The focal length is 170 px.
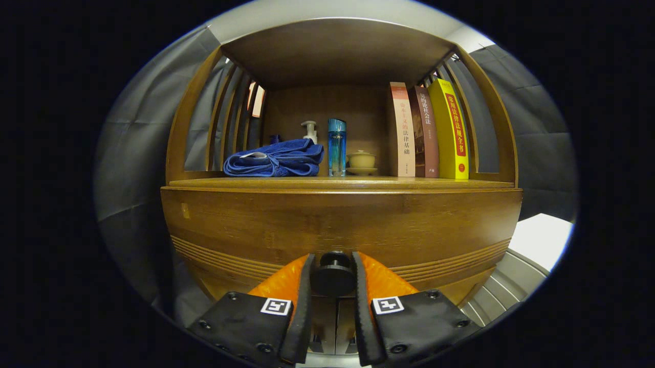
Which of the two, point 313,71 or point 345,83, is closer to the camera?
point 313,71

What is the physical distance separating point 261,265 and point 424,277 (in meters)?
0.185

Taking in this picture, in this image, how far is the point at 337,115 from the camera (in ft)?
1.634

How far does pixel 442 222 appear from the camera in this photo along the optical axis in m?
0.140

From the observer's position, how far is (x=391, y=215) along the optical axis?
0.142 m

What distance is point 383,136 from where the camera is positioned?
50.0cm

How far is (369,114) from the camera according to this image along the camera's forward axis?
49.2 centimetres

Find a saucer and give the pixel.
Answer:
(362,170)

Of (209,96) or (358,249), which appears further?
(209,96)

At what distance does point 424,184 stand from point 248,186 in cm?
16.5

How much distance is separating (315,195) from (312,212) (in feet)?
0.059

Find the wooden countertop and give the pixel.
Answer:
[204, 182]

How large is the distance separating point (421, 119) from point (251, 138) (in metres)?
0.475

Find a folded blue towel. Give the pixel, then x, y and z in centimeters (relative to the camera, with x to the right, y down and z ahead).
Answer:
(277, 159), at (-9.2, -6.0, 26.4)

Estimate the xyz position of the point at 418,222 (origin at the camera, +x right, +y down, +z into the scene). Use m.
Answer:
(0.082, 0.034, 0.141)

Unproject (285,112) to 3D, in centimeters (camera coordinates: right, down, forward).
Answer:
(-16.1, -31.0, 50.2)

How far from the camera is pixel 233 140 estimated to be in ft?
1.190

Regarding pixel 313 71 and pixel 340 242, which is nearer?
pixel 340 242

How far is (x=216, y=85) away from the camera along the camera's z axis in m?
0.735

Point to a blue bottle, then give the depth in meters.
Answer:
(336, 147), 0.459 meters

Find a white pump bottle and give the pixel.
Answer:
(309, 131)

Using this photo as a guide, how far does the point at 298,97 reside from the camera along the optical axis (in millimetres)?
493
